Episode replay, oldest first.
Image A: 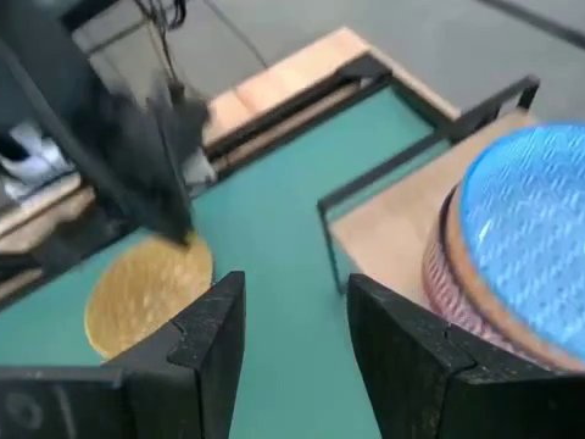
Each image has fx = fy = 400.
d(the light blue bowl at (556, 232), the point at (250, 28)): 82 inches
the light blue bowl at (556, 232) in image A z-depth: 8 inches
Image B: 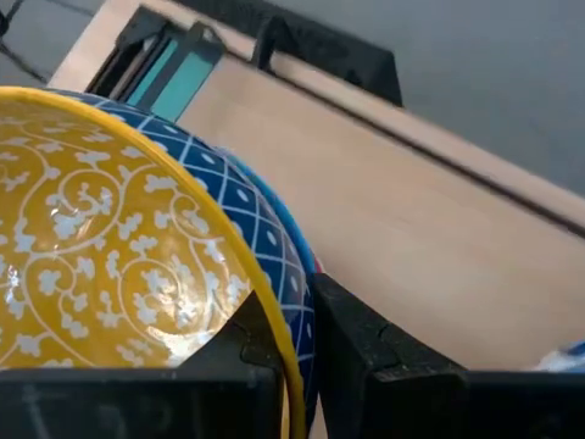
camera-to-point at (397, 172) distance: 8 inches
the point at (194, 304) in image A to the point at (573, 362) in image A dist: 7 inches
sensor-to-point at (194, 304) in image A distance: 3 inches
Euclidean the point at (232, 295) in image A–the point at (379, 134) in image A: 20 inches
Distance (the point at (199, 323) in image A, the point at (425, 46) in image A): 75 inches
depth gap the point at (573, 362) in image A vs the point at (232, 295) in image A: 4 inches
